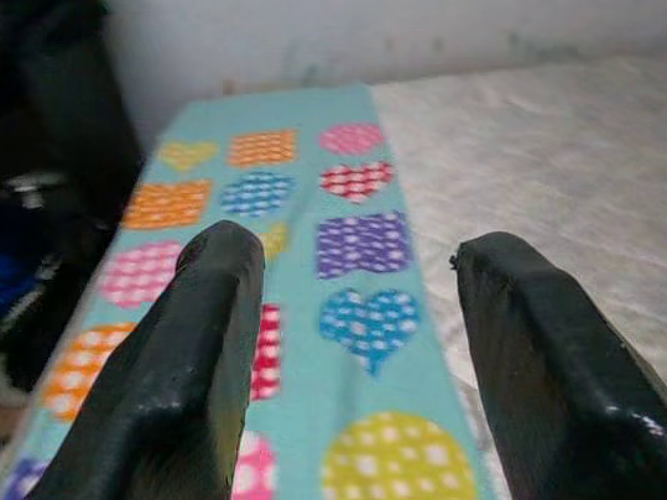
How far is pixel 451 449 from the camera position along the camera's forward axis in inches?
18.45

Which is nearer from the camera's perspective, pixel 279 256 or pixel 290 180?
pixel 279 256

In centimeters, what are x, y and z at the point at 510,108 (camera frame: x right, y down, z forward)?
(36.9, -29.7, 104.0)

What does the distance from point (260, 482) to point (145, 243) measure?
1.455 ft

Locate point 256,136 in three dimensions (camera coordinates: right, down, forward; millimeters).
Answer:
(-159, -237, 1032)

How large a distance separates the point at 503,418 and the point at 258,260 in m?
0.050

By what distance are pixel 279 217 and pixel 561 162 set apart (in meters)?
0.486

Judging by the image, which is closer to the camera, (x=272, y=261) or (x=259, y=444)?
(x=259, y=444)

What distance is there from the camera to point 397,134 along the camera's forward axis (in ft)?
3.270

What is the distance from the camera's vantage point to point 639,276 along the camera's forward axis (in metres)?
0.623

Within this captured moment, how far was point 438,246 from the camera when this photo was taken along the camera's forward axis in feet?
2.319

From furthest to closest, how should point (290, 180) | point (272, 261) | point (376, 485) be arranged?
point (290, 180) → point (272, 261) → point (376, 485)

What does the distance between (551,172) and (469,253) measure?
2.670ft

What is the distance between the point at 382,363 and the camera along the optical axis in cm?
55.1

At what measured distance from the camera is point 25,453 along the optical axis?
0.501 m

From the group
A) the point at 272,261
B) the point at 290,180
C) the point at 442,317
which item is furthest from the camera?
the point at 290,180

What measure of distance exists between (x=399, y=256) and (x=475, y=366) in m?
0.595

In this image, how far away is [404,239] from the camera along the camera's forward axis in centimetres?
72.3

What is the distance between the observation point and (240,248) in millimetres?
88

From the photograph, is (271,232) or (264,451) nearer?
(264,451)

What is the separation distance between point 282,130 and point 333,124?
0.108m

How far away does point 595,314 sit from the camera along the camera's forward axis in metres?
0.069

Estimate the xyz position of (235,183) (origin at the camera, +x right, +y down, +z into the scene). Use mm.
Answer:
(-175, -120, 890)
